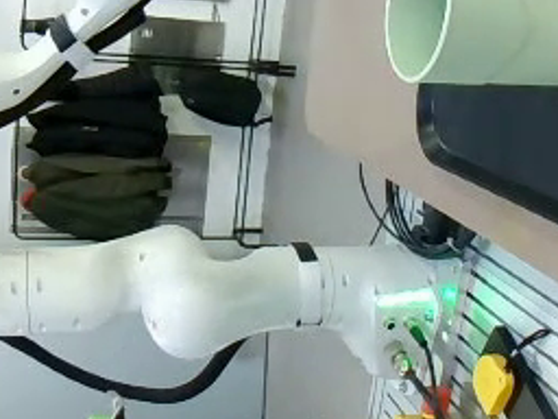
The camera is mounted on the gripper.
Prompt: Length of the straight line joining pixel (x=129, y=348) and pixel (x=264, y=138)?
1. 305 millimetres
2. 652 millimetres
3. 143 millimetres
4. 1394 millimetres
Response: 4

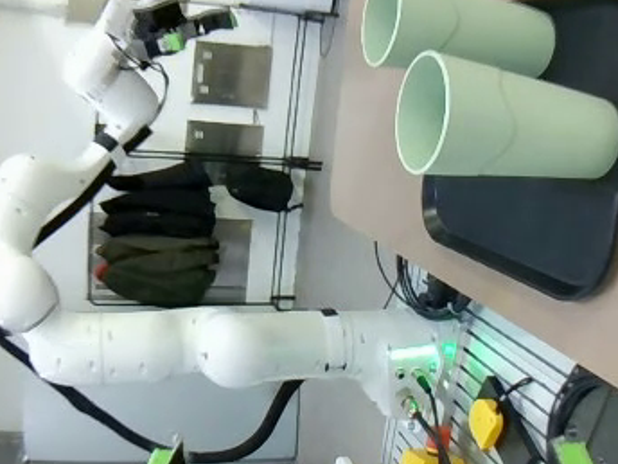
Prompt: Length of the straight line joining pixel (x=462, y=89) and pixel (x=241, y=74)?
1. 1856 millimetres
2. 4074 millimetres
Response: 2

